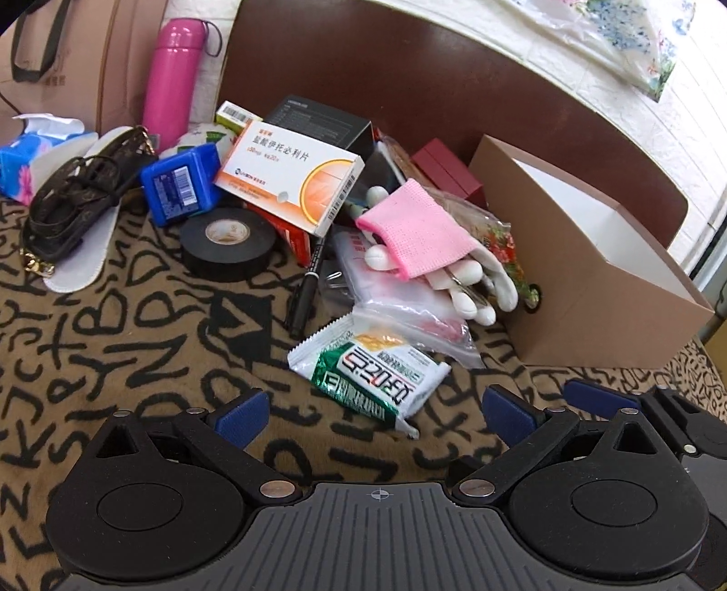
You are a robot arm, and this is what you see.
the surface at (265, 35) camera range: 29.5 cm
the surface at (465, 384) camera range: 22.9 cm
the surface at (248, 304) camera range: 22.2 cm
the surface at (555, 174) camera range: 42.2 cm
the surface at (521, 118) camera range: 38.3 cm
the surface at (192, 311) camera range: 19.5 cm
